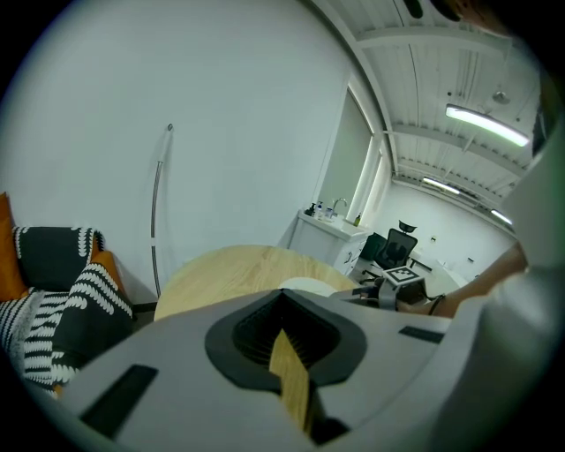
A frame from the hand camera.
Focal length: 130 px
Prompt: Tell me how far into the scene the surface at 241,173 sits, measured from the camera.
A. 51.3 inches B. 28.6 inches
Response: B

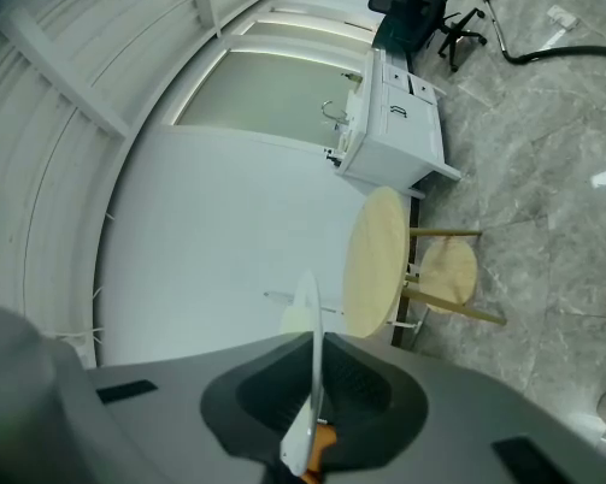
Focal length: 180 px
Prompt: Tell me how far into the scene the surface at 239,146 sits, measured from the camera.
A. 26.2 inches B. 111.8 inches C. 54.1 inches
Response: C

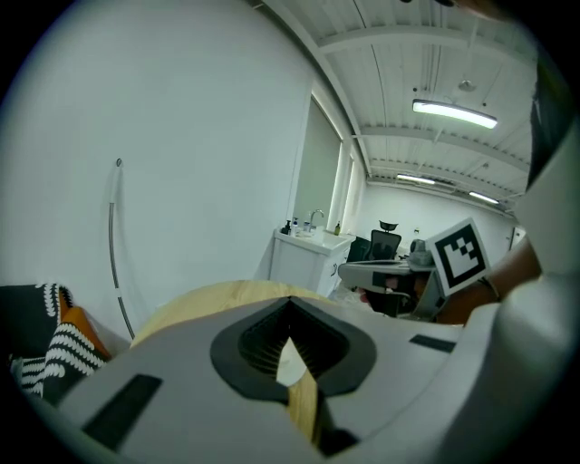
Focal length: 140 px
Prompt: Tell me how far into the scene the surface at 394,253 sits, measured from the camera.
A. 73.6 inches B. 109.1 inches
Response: A

